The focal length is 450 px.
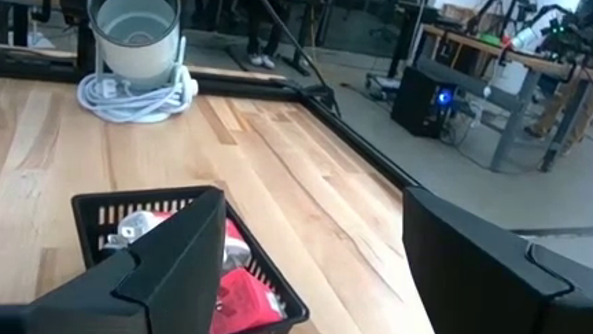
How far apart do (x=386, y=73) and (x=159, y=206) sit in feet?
14.29

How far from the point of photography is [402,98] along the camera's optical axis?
3513 mm

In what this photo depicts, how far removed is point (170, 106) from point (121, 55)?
100 mm

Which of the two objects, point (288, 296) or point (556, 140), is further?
point (556, 140)

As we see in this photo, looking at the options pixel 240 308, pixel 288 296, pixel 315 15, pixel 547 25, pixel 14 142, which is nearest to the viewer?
pixel 240 308

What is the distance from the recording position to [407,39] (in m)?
3.80

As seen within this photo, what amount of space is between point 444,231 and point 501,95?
11.098ft

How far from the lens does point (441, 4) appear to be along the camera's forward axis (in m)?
3.52

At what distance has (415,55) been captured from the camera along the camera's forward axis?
354.5cm

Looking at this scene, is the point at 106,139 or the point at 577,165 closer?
the point at 106,139

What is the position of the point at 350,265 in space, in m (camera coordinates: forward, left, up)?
(0.413, -0.049, -0.089)

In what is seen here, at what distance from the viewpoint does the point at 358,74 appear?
450.0 cm

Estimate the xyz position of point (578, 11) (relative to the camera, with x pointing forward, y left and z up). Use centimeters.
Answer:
(341.4, -217.2, 119.6)

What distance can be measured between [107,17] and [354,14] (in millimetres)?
3957

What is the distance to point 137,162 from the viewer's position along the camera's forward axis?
49.6 centimetres

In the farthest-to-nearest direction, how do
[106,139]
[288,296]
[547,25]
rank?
[547,25], [106,139], [288,296]

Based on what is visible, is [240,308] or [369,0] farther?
[369,0]

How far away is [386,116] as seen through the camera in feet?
12.17

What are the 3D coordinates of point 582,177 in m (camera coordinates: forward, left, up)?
(3.334, -2.100, -0.077)

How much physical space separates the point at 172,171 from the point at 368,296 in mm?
253

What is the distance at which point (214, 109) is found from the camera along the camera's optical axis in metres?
0.71

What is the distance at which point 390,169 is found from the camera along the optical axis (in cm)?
60.8

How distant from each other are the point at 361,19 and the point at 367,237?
411.7 centimetres
